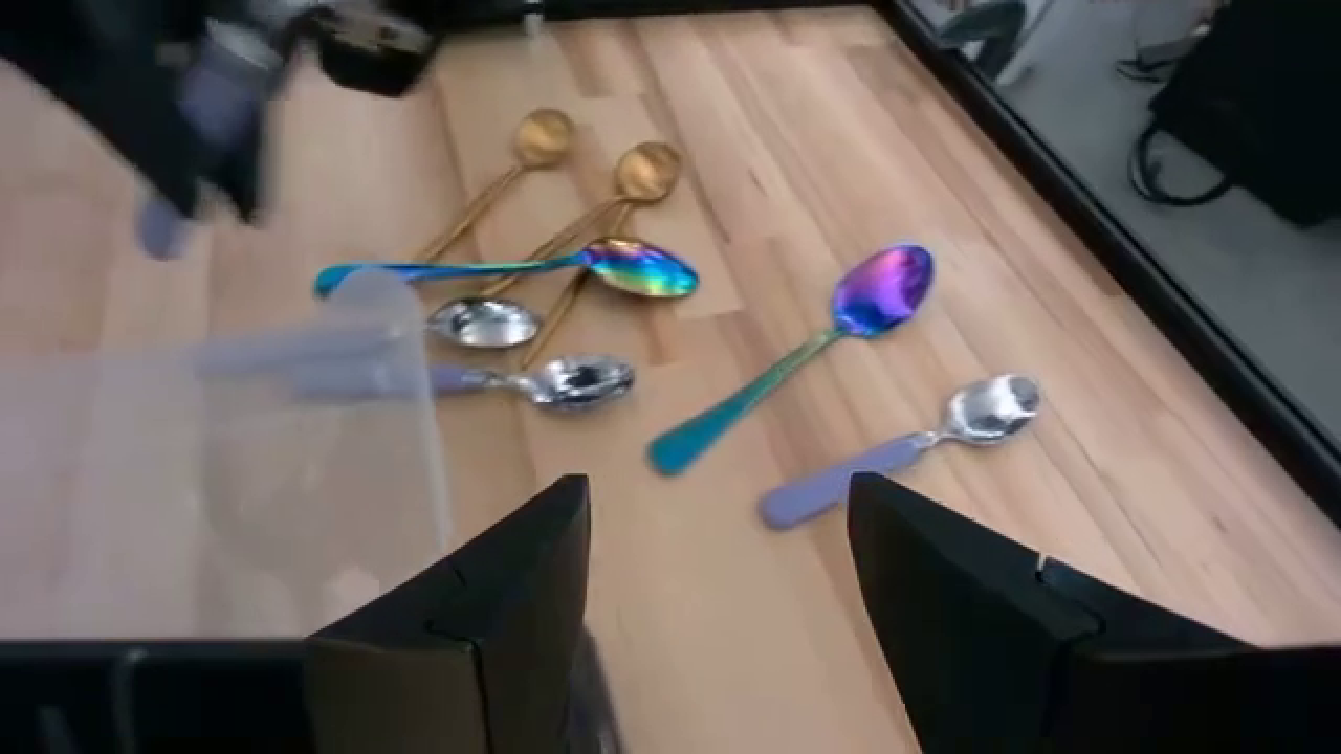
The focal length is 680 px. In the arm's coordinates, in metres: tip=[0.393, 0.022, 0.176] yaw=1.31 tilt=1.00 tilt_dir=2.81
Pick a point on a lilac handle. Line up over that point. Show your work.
Lilac handle: pixel (807, 495)
Going straight down, the gripper lands at: (640, 717)
Gap right in the picture ≈ 0.074 m
Gap up in the picture ≈ 0.095 m
Picture right, in the arm's axes = (cos(yaw), sin(yaw)) = (cos(1.31), sin(1.31)) = (0.258, 0.966)
Picture up, in the arm's axes = (-sin(yaw), cos(yaw)) = (-0.966, 0.258)
Move = gap right × picture right + gap up × picture up = 0.074 × (0.258, 0.966) + 0.095 × (-0.966, 0.258) = (-0.073, 0.096) m
Target = tip + move = (0.393, 0.022) + (-0.073, 0.096) = (0.320, 0.118) m
Distance to move = √((-0.073)² + 0.096²) = 0.121 m
Already lined up (within 0.02 m)? 0.121 ≥ 0.02, so no
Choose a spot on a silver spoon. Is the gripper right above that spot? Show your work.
Silver spoon: pixel (994, 407)
Going straight down, the gripper lands at: (640, 717)
Gap right in the picture ≈ 0.175 m
Gap up in the picture ≈ 0.145 m
Picture right, in the arm's axes = (cos(yaw), sin(yaw)) = (cos(1.31), sin(1.31)) = (0.258, 0.966)
Picture up, in the arm's axes = (-sin(yaw), cos(yaw)) = (-0.966, 0.258)
Move = gap right × picture right + gap up × picture up = 0.175 × (0.258, 0.966) + 0.145 × (-0.966, 0.258) = (-0.095, 0.206) m
Target = tip + move = (0.393, 0.022) + (-0.095, 0.206) = (0.298, 0.228) m
Distance to move = √((-0.095)² + 0.206²) = 0.227 m
Lined up (within 0.02 m)? 0.227 ≥ 0.02, so no
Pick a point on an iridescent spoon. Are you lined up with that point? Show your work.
Iridescent spoon: pixel (883, 290)
Going straight down, the gripper lands at: (640, 717)
Gap right in the picture ≈ 0.125 m
Gap up in the picture ≈ 0.213 m
Picture right, in the arm's axes = (cos(yaw), sin(yaw)) = (cos(1.31), sin(1.31)) = (0.258, 0.966)
Picture up, in the arm's axes = (-sin(yaw), cos(yaw)) = (-0.966, 0.258)
Move = gap right × picture right + gap up × picture up = 0.125 × (0.258, 0.966) + 0.213 × (-0.966, 0.258) = (-0.174, 0.176) m
Target = tip + move = (0.393, 0.022) + (-0.174, 0.176) = (0.219, 0.198) m
Distance to move = √((-0.174)² + 0.176²) = 0.247 m
Lined up (within 0.02 m)? 0.247 ≥ 0.02, so no
